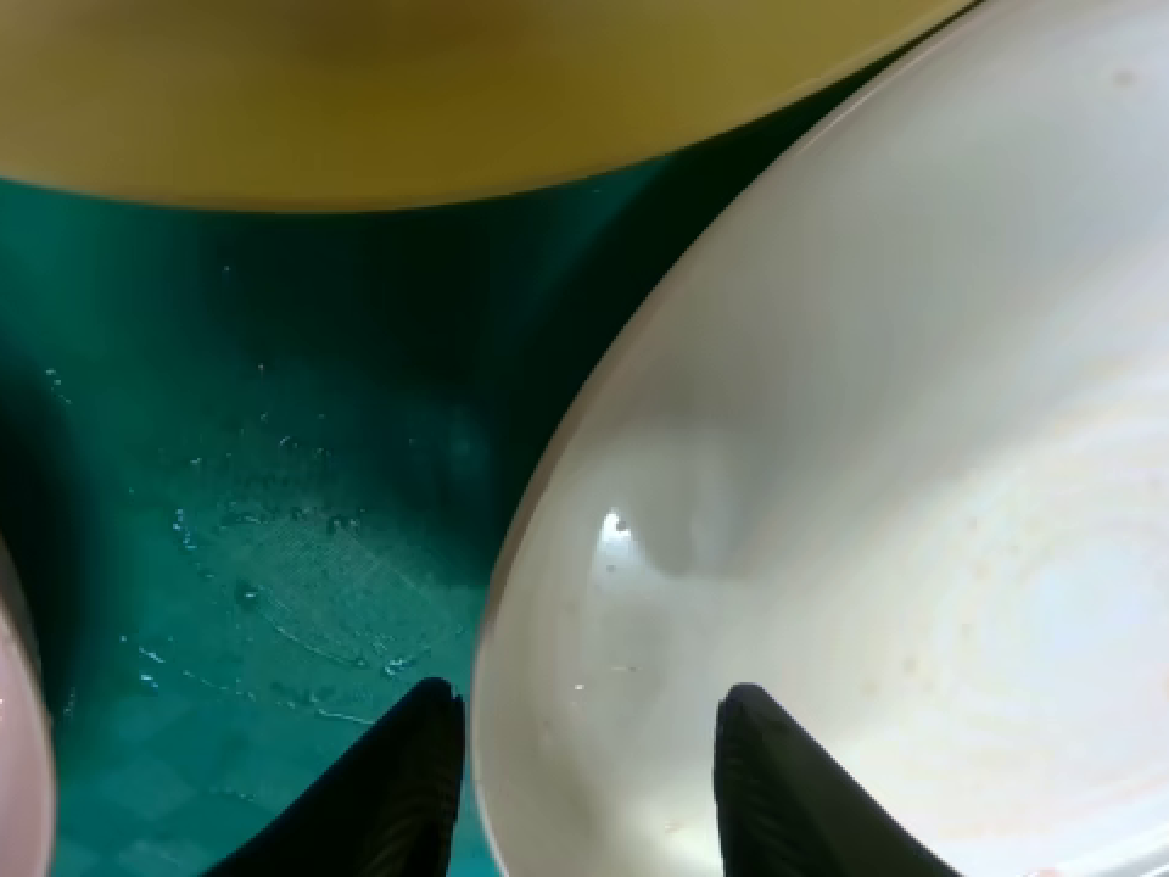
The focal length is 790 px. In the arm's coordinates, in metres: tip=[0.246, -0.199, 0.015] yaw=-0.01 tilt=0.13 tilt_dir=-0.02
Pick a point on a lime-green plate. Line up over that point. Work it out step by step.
Lime-green plate: pixel (417, 98)
Spot straight below the gripper: (569, 641)
Error right in the image ≈ -0.014 m
Error up in the image ≈ 0.068 m
Image right, in the arm's axes = (cos(yaw), sin(yaw)) = (cos(-0.01), sin(-0.01)) = (1.000, -0.010)
Image up, in the arm's axes = (-sin(yaw), cos(yaw)) = (0.010, 1.000)
Move = error right × image right + error up × image up = -0.014 × (1.000, -0.010) + 0.068 × (0.010, 1.000) = (-0.013, 0.068) m
Target = tip + move = (0.246, -0.199) + (-0.013, 0.068) = (0.233, -0.131) m
Distance to move = √((-0.013)² + 0.068²) = 0.069 m
Lined up before moving (within 0.02 m)? 0.069 ≥ 0.02, so no
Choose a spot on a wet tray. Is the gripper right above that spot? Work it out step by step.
Wet tray: pixel (247, 417)
Spot straight below the gripper: (569, 641)
Error right in the image ≈ -0.037 m
Error up in the image ≈ 0.033 m
Image right, in the arm's axes = (cos(yaw), sin(yaw)) = (cos(-0.01), sin(-0.01)) = (1.000, -0.010)
Image up, in the arm's axes = (-sin(yaw), cos(yaw)) = (0.010, 1.000)
Move = error right × image right + error up × image up = -0.037 × (1.000, -0.010) + 0.033 × (0.010, 1.000) = (-0.037, 0.033) m
Target = tip + move = (0.246, -0.199) + (-0.037, 0.033) = (0.209, -0.166) m
Distance to move = √((-0.037)² + 0.033²) = 0.050 m
Lined up (within 0.02 m)? 0.050 ≥ 0.02, so no
